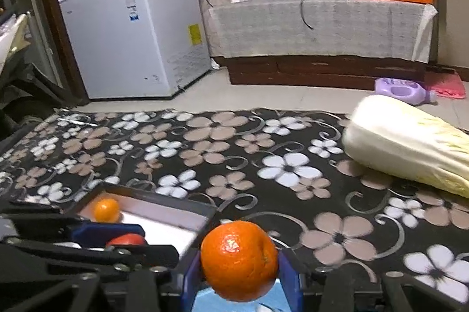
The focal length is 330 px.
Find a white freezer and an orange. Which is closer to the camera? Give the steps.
White freezer: pixel (134, 25), depth ≈ 170.2 cm
Orange: pixel (238, 255), depth ≈ 12.7 cm
Compare the depths: 12.7 < 170.2
Answer: orange
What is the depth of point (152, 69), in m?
1.855
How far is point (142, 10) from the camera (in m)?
1.620
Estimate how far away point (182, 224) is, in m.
0.338
